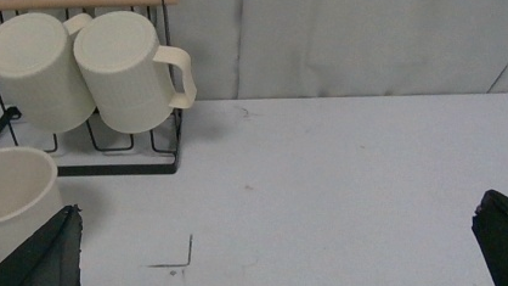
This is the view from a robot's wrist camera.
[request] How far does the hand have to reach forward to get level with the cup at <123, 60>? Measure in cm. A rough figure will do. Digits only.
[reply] 30
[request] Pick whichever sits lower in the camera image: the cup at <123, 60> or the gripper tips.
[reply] the gripper tips
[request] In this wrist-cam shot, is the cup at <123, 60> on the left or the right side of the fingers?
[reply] left
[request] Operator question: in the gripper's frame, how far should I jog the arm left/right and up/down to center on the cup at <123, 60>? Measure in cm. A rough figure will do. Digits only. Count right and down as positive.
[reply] -9, 11
